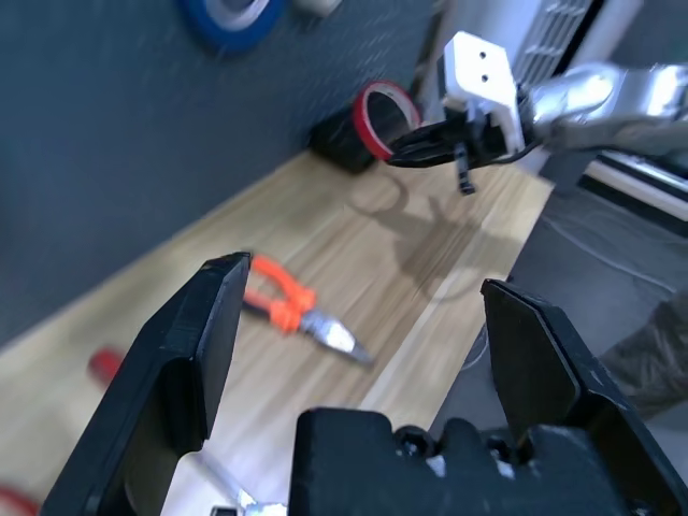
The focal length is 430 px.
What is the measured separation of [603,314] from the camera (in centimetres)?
117.9

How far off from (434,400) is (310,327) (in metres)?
0.120

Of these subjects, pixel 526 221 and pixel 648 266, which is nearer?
pixel 526 221

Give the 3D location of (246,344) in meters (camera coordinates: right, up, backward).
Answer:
(-0.081, -0.072, -0.360)

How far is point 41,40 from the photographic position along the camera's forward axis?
9.17 inches

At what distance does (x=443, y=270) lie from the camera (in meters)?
0.430

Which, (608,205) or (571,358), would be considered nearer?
(571,358)

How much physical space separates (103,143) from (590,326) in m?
1.231

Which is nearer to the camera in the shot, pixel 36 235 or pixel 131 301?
pixel 36 235

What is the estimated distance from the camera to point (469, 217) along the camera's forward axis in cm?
49.1

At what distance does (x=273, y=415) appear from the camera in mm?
319

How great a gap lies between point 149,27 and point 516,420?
1.041ft

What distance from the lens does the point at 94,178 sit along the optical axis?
11.61 inches

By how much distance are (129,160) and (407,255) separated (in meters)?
0.269

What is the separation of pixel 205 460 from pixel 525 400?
0.868ft

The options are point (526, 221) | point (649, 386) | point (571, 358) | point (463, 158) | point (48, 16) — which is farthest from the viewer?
point (649, 386)

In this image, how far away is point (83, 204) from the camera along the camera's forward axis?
296 mm

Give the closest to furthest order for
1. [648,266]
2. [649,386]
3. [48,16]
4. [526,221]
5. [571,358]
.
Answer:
[571,358] < [48,16] < [526,221] < [649,386] < [648,266]

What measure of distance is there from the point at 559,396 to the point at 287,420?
26.5cm

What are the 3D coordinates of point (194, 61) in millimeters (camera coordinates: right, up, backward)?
(-115, 153, -325)

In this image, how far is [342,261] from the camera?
431 millimetres

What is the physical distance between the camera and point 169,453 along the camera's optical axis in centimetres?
8.3

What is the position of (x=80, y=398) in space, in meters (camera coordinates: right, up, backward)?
(-0.199, -0.105, -0.319)
